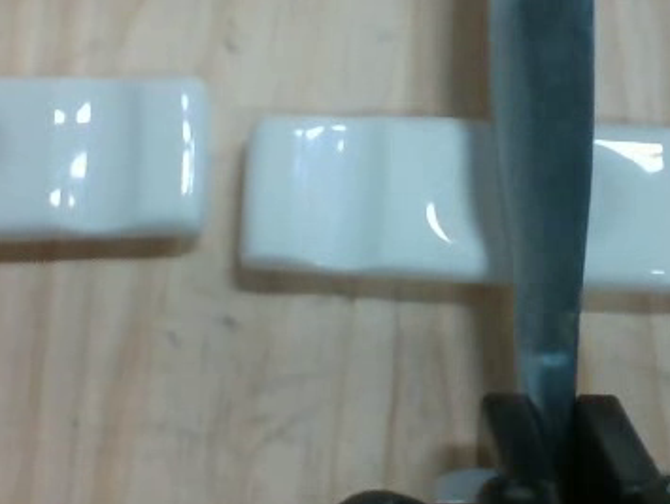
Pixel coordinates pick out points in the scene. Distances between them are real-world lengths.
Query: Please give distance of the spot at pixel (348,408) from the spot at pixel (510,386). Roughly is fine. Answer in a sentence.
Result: A string stretched from the spot at pixel (348,408) to the spot at pixel (510,386) would measure 3 cm.
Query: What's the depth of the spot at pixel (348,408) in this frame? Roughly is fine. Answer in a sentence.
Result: The spot at pixel (348,408) lies at roughly 23 cm from the camera.
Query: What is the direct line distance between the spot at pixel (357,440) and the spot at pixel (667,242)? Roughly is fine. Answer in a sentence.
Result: The Euclidean distance from the spot at pixel (357,440) to the spot at pixel (667,242) measures 7 cm.
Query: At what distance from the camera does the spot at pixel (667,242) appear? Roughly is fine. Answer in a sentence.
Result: From where the picture was taken, the spot at pixel (667,242) is about 23 cm away.
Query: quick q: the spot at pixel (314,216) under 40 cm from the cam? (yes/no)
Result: yes
